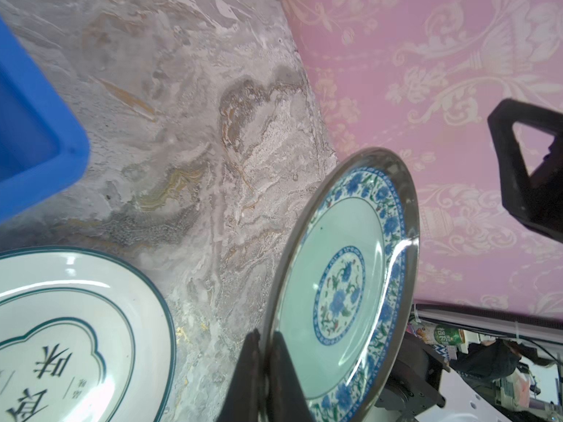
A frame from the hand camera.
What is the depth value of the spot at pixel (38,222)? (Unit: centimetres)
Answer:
16.6
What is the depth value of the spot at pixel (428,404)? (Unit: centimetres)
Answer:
30.2
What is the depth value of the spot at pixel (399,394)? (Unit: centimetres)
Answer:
30.8
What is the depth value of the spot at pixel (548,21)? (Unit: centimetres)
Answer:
33.1
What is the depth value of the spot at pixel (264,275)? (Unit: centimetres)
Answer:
32.9
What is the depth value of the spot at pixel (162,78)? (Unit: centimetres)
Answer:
24.1
